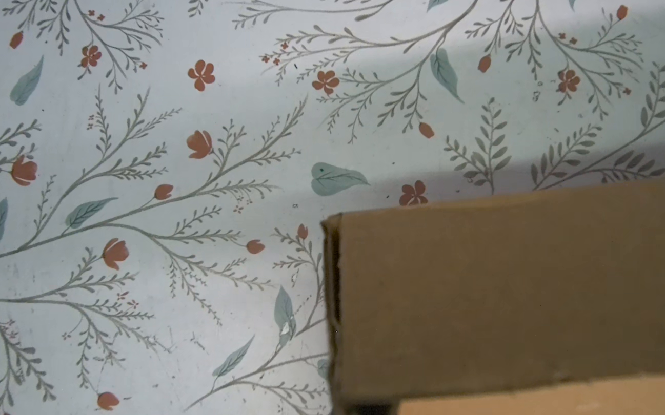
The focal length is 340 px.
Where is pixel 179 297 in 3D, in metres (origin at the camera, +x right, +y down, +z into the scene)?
(-0.084, 0.047, 0.201)

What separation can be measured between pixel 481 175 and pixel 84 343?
0.780 ft

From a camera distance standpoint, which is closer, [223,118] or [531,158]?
[531,158]

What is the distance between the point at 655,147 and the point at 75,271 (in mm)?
332

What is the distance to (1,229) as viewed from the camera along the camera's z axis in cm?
21.8

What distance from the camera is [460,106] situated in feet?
0.632

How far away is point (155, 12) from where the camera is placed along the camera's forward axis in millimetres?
222

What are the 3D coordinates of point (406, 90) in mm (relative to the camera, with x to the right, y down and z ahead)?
(44, -63, 197)

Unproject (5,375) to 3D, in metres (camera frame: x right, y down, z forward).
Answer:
(-0.181, 0.088, 0.209)

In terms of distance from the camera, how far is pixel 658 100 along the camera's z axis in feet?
0.587

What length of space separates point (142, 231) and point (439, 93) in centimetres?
18.6

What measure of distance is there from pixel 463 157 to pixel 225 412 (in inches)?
7.24

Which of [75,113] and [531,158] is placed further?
[75,113]

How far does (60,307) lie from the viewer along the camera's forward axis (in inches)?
8.22

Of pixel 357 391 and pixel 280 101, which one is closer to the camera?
pixel 357 391

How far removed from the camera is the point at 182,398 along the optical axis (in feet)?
0.639

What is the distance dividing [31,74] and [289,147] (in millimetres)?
166

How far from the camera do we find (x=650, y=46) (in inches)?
7.19

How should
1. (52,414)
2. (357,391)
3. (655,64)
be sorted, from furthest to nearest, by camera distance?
(52,414), (655,64), (357,391)

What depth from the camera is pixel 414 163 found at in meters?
0.193

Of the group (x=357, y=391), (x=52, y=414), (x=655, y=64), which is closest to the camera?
(x=357, y=391)

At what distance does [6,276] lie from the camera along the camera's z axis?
0.705ft

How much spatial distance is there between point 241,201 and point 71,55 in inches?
5.42
